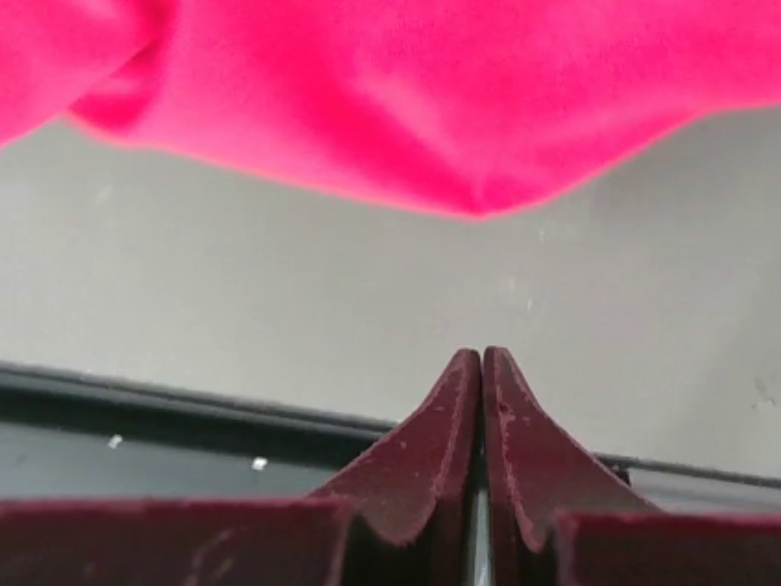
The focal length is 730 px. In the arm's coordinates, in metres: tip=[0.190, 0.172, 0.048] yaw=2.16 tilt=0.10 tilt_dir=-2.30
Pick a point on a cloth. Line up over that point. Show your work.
Cloth: pixel (432, 12)
Going straight down, the gripper lands at: (489, 214)
Error right in the picture ≈ -0.010 m
Error up in the picture ≈ 0.059 m
Picture right, in the arm's axes = (cos(yaw), sin(yaw)) = (cos(2.16), sin(2.16)) = (-0.556, 0.831)
Picture up, in the arm's axes = (-sin(yaw), cos(yaw)) = (-0.831, -0.556)
Move = error right × picture right + error up × picture up = -0.010 × (-0.556, 0.831) + 0.059 × (-0.831, -0.556) = (-0.043, -0.041) m
Goal = tip + move = (0.190, 0.172) + (-0.043, -0.041) = (0.147, 0.131) m
Length of the move = √((-0.043)² + (-0.041)²) = 0.059 m
Lined up before the move (within 0.02 m)? 0.059 ≥ 0.02, so no
